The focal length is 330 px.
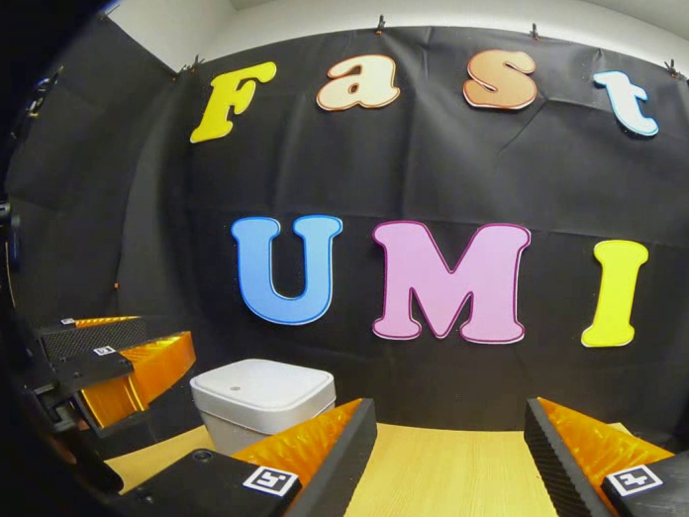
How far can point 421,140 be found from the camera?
2.246ft

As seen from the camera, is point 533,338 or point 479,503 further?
point 533,338

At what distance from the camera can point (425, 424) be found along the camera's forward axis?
737 millimetres

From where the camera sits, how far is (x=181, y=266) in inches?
36.20

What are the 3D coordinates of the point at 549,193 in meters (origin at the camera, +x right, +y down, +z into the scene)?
(0.451, -0.176, 0.586)

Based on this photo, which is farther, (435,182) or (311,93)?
(311,93)

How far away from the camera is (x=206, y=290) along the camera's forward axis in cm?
89.9

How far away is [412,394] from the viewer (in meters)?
0.74

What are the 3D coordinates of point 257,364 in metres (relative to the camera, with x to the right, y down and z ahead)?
(-0.187, 0.233, 0.588)

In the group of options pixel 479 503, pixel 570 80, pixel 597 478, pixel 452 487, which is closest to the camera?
pixel 597 478

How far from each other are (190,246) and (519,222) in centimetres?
92.5

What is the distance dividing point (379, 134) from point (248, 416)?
28.34 inches

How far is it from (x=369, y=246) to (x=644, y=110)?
895mm

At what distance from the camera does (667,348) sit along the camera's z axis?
0.46m

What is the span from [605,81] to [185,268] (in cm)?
139.9

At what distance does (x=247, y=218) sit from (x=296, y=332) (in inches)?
14.33

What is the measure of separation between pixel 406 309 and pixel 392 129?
1.629 feet

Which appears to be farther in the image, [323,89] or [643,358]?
[323,89]

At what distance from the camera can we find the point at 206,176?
2.872 ft

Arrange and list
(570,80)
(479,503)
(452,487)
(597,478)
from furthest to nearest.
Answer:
(570,80)
(452,487)
(479,503)
(597,478)

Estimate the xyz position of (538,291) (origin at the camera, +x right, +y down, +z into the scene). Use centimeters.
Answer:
(42.3, 8.4, 59.8)

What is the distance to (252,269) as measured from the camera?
2.725 ft

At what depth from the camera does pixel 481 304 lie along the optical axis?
0.64 meters
